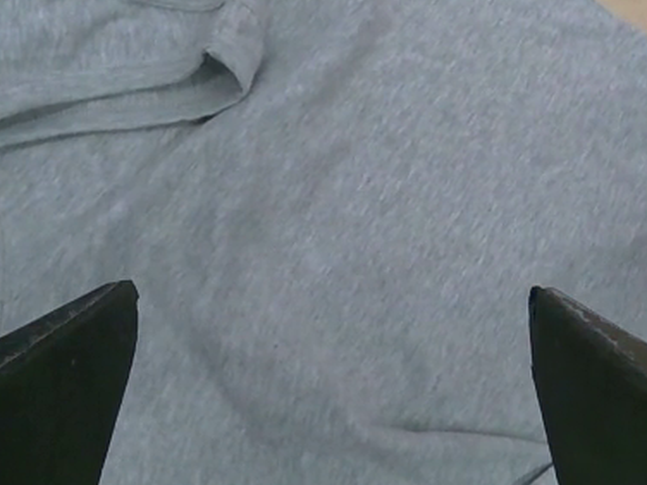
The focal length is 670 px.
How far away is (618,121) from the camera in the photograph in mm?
374

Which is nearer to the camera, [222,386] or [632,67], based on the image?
[222,386]

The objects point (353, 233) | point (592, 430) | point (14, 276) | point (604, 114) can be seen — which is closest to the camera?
point (592, 430)

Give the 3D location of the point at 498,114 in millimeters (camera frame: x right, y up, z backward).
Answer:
(95, 70, -356)

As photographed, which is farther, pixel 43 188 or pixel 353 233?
pixel 353 233

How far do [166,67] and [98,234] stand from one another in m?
0.08

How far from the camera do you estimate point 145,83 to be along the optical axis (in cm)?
31.4

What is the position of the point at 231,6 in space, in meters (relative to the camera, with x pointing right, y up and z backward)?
(-0.045, 0.116, -0.325)

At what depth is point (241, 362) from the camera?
12.06 inches

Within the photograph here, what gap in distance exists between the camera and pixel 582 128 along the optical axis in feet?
1.21

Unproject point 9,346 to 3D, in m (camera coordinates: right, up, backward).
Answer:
(-0.048, -0.016, -0.107)

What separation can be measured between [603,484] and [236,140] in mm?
249

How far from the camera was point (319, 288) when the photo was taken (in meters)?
0.32

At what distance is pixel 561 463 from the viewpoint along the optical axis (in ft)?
0.40

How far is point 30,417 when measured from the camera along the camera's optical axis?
4.13 inches

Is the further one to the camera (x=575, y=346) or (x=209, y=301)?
(x=209, y=301)

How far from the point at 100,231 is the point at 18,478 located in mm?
210

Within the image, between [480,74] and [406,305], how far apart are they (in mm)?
133

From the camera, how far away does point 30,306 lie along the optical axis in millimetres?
290

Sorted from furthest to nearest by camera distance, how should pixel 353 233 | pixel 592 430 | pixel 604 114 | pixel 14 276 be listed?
pixel 604 114 → pixel 353 233 → pixel 14 276 → pixel 592 430

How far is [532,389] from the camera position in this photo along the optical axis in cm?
33.5

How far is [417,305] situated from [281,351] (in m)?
0.07

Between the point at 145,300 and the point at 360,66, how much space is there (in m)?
0.16
